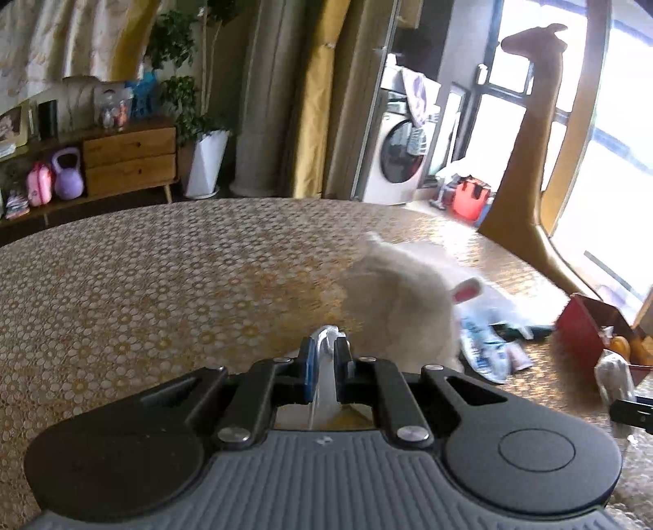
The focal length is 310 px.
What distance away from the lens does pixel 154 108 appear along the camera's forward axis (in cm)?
136.5

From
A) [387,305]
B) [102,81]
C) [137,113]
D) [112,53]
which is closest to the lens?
[387,305]

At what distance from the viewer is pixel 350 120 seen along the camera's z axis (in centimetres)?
155.2

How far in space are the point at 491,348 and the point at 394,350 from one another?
0.169 meters

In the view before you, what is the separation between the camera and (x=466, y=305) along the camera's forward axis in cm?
35.6

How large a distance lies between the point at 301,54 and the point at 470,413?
5.776ft

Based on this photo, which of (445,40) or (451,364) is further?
(445,40)

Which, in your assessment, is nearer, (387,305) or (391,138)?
(387,305)

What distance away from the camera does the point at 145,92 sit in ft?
4.187

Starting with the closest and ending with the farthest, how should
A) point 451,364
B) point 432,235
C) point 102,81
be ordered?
point 451,364, point 432,235, point 102,81

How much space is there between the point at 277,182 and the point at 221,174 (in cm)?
38.8

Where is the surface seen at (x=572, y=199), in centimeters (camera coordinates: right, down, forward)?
(208.1, -60.0, 188.1)

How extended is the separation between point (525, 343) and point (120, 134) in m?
1.672

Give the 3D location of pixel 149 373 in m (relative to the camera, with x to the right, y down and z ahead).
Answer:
(-0.174, 0.102, 0.256)

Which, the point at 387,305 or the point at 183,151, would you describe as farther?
the point at 183,151

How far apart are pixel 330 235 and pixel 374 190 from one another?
1.561m

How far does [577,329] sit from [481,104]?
274.7 centimetres

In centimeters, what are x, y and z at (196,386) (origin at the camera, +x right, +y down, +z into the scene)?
(-3.9, 3.5, 8.2)

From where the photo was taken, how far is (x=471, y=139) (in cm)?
250.2

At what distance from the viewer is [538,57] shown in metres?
0.597

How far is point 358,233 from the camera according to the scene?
1.892ft

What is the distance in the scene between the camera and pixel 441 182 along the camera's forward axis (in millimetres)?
2525

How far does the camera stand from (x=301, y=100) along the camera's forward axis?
1.422 metres
